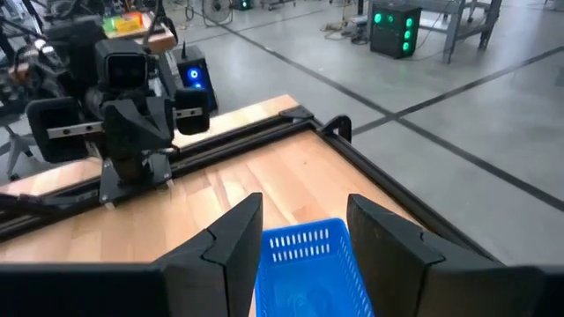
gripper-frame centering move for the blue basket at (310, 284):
0.025 meters to the right, 0.211 meters down.
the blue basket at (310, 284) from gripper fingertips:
0.275 meters.
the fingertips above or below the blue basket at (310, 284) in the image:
Above.
